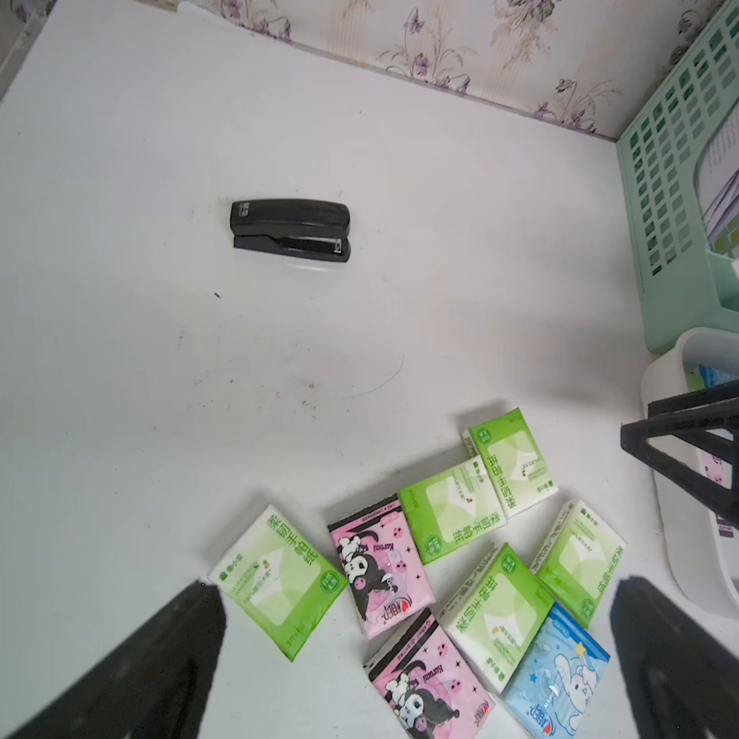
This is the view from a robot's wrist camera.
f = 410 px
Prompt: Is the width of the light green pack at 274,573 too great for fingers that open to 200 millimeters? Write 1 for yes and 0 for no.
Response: 0

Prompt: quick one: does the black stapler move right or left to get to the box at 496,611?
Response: right

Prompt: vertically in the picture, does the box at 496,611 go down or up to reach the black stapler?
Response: up

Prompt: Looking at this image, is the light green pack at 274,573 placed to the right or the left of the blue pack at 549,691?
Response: left

